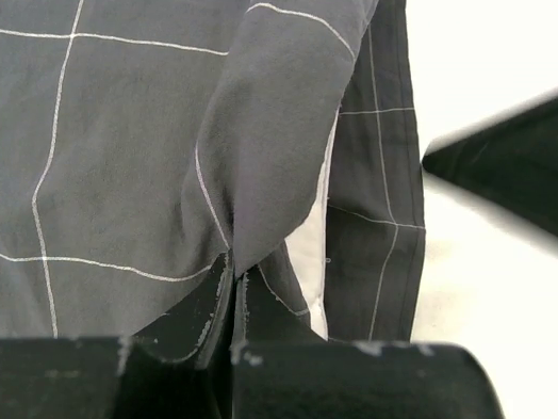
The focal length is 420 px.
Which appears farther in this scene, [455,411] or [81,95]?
[81,95]

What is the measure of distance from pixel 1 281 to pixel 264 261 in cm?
13.8

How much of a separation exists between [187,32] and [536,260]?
288 millimetres

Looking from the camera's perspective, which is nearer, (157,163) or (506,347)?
(157,163)

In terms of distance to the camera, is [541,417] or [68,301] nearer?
[68,301]

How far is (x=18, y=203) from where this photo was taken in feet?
0.578

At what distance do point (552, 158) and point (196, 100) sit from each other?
0.417 ft

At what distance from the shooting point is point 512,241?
0.318 m

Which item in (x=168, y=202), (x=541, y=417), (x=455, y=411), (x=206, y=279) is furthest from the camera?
(x=541, y=417)

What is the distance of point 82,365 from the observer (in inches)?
1.23

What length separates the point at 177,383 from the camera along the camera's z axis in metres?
0.045

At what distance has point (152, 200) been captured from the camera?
0.171 m

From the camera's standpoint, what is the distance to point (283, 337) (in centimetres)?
7.6

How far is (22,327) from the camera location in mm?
186

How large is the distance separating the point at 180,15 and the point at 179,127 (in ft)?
0.168

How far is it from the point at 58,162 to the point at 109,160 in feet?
0.077

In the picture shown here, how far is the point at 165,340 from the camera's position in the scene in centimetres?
7.3

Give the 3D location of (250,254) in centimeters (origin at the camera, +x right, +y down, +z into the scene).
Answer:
(-0.8, 1.3, 12.3)

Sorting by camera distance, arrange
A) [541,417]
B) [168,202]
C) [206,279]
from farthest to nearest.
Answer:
[541,417]
[168,202]
[206,279]

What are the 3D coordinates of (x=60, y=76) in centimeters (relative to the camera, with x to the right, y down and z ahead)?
(-9.6, -5.8, 17.7)

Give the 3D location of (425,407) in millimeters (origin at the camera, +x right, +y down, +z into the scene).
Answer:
(11, 14, 31)

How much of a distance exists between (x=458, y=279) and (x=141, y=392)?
31.4 centimetres

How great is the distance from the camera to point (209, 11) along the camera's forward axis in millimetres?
180
